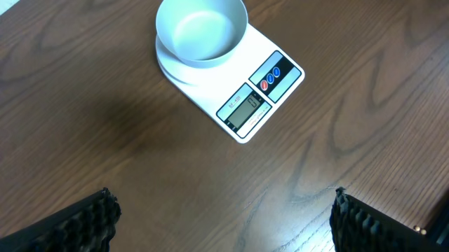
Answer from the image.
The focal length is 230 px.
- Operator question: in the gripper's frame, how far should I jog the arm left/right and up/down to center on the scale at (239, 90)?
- 2.0 cm to the right / 3.0 cm down
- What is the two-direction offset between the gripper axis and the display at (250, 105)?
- 3.5 cm to the right / 5.0 cm down
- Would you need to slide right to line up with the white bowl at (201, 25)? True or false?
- False
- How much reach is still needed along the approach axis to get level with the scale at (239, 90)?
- 25.8 cm
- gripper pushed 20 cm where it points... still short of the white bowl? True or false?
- True
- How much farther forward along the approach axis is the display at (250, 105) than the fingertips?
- 24.7 cm
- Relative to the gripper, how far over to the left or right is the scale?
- 2.0 cm to the right
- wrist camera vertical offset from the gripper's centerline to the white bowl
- 5.8 cm up
